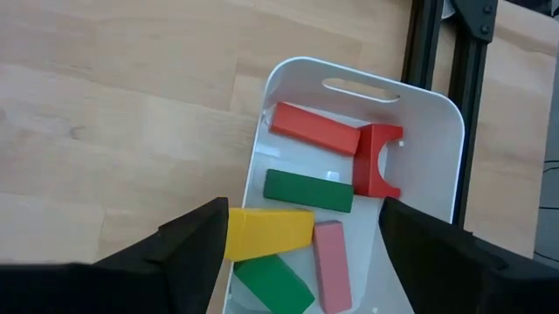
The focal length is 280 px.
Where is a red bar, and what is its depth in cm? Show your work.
Location: (298, 123)
Edges: (274, 116), (357, 143)
Apparent size = √((357 - 274)² + (143 - 116)²) = 87 px
Real size ≈ 7.6 cm
Depth = focal length · real size / apparent size = 280 · 7.6 / 87 = 24.5 cm
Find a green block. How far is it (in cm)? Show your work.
Location: (292, 187)
Edges: (264, 182), (352, 199)
Apparent size = √((352 - 264)² + (199 - 182)²) = 90 px
Real size ≈ 7.6 cm
Depth = focal length · real size / apparent size = 280 · 7.6 / 90 = 23.6 cm
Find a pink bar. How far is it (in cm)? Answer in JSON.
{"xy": [328, 241], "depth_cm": 23.5}
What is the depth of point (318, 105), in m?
0.240
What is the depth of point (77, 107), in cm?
21.8
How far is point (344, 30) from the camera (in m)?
0.266
